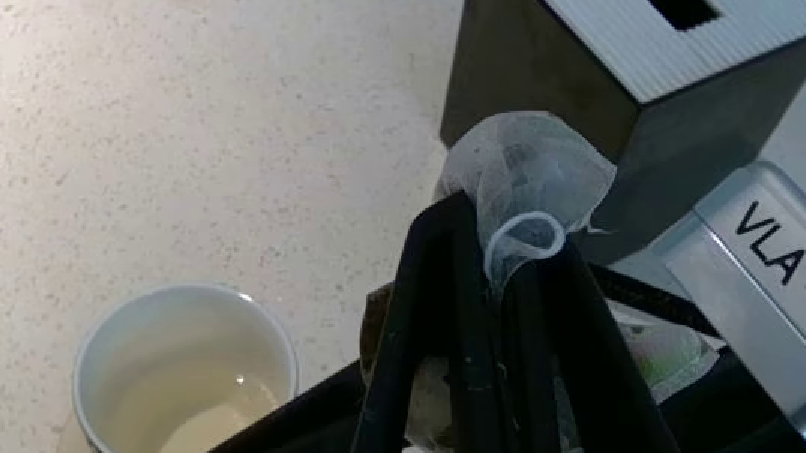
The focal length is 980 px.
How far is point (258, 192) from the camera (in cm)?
56.7
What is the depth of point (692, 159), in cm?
49.7
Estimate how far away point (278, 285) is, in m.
0.534
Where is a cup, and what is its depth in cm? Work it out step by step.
Position in the image: (185, 360)
Edges: (87, 439), (263, 309)
Apparent span = sqrt((263 - 87)^2 + (439 - 309)^2) = 219 px
True span ≈ 8.8 cm
Distance = focal length * true span / apparent span = 980 * 8.8 / 219 = 39.4 cm
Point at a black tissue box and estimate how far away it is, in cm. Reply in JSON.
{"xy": [646, 33], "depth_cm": 45.3}
